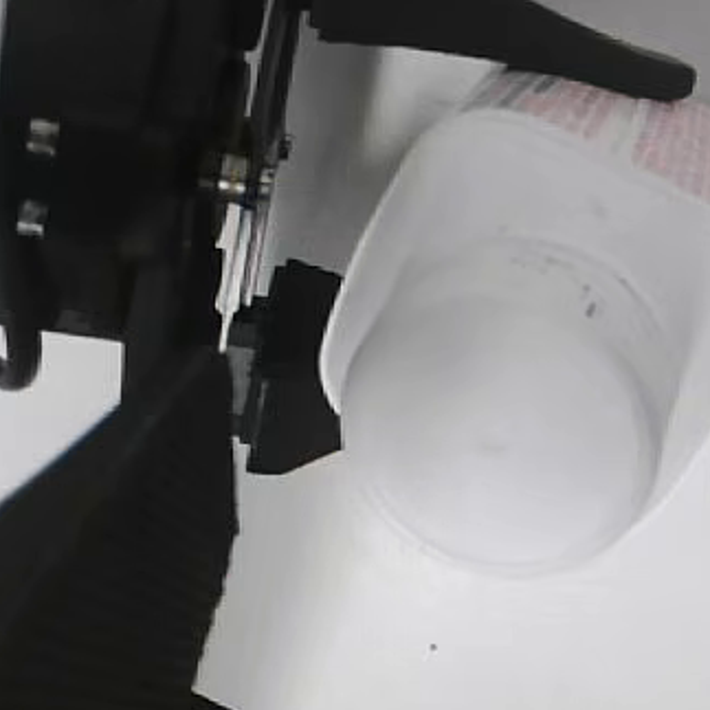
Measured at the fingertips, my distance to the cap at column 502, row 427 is 3 millimetres.
